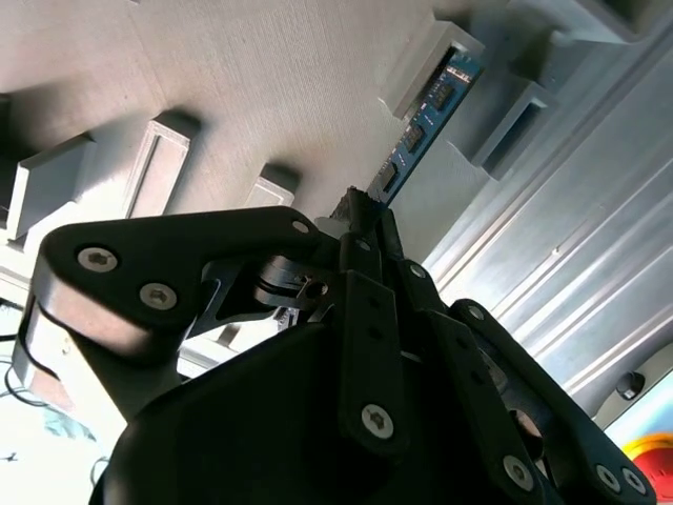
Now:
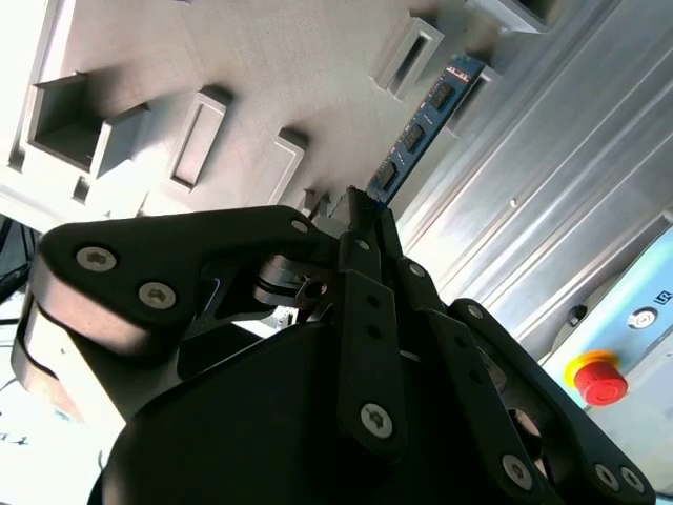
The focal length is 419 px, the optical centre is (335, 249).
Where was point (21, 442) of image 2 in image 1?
[10, 458]
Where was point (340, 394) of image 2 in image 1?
on the gripper
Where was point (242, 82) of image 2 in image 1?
[212, 106]
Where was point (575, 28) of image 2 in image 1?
[654, 34]
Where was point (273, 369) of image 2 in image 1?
on the gripper
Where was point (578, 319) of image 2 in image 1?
[635, 392]
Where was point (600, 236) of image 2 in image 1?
[663, 290]
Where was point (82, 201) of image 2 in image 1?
[20, 248]
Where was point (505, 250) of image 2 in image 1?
[543, 307]
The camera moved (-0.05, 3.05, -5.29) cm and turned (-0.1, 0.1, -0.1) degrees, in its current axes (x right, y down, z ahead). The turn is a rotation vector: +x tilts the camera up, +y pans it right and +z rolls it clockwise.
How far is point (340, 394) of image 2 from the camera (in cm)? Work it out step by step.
Same point in image 1: it moves with the camera, so can't triangulate
Depth ≈ 6.7 cm
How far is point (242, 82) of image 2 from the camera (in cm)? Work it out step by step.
Same point in image 1: (212, 106)
Lens distortion: small
Without the rotation = (212, 106) rotated by (0.1, -0.1, 0.1) degrees = (211, 105)
Disparity in x = 211 - 242 = -31 px
Pixels from centre = 211 - 335 = -124 px
Depth = (focal length · move right - pixels from centre · move ahead) / disparity = (419 · (-0.05) - (-124) · (-5.29)) / (-31) = (-20.95 - 655.96) / (-31) = -676.91 / (-31) = 21.8 cm
